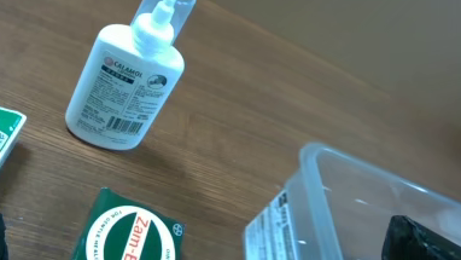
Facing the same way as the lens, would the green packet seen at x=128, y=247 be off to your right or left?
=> Left.
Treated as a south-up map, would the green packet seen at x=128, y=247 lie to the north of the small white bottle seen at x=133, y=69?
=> Yes.
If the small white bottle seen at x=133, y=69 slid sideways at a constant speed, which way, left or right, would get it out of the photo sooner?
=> Left.
